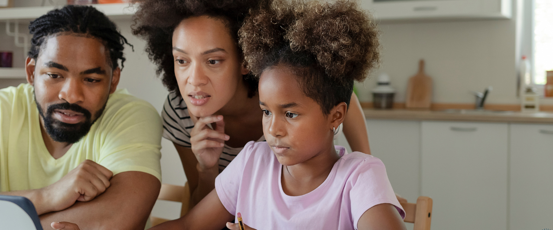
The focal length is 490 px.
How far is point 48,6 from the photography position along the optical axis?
2471 mm

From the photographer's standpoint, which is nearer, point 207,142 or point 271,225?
point 271,225

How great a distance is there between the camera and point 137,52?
230 centimetres

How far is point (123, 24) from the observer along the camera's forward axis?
2.30 metres

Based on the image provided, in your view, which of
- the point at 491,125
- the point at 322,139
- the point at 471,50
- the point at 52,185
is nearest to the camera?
the point at 322,139

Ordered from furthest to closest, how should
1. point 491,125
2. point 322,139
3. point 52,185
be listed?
point 491,125
point 52,185
point 322,139

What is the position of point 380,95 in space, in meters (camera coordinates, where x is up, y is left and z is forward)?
(0.12, -0.67, 3.21)

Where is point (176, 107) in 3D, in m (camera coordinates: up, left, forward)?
(0.02, 0.27, 1.33)

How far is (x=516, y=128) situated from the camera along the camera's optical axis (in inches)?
101

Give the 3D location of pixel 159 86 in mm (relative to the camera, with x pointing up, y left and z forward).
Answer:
(133, 539, 2275)

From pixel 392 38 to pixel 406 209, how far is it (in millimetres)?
2380

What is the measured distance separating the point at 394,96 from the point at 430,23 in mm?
519

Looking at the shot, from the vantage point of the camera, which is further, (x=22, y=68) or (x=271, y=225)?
(x=22, y=68)

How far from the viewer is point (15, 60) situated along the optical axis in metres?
2.70

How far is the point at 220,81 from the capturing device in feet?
3.45

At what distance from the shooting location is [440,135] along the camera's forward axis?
8.91ft

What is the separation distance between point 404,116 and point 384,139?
19cm

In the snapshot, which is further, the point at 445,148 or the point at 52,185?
the point at 445,148

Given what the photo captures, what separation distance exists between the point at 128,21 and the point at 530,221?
7.35ft

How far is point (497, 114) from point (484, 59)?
0.63m

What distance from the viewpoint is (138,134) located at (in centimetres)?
123

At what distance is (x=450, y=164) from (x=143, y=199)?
2032 mm

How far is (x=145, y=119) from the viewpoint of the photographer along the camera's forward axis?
129cm
